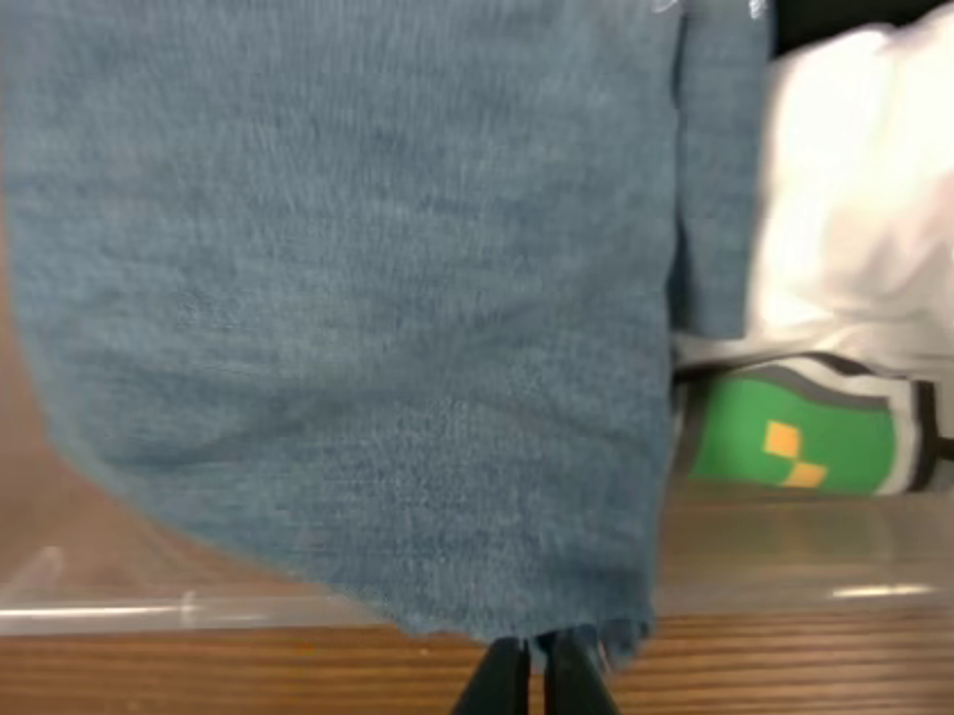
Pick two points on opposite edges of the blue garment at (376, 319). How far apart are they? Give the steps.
Physical size ≈ 16.8 cm
Opposite edges: (19, 319), (741, 319)
Size in the image = 741 − 19 = 722 px
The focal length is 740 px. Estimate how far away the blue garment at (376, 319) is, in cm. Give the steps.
Distance from the camera = focal length × physical size / size in the image = 740 × 16.8 / 722 = 17.2 cm
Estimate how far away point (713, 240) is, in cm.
17.7
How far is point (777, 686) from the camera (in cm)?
33.1
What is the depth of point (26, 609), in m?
0.16
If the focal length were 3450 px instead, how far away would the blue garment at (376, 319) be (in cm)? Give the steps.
Distance from the camera = focal length × physical size / size in the image = 3450 × 16.8 / 722 = 80.3 cm
